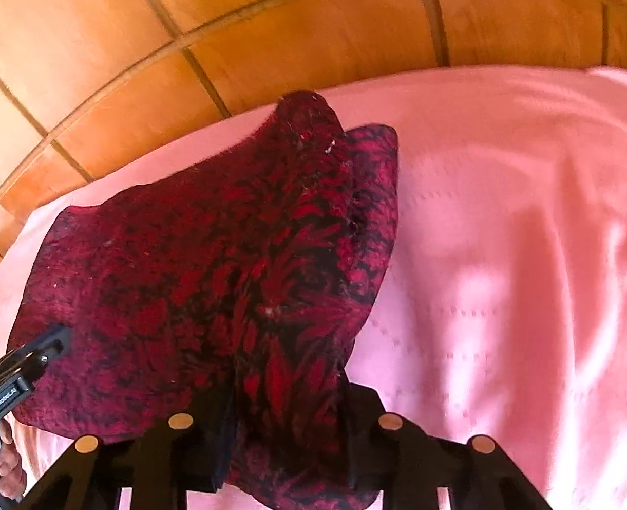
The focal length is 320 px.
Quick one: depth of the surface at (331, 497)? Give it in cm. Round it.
Close to 7 cm.

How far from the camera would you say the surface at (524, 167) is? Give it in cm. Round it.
Depth: 25 cm.

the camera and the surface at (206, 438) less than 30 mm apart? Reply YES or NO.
NO.

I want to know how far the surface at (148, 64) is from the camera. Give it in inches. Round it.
Around 17 in.

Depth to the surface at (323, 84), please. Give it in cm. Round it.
Close to 52 cm.

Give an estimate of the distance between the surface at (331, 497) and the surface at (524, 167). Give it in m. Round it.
~0.31 m

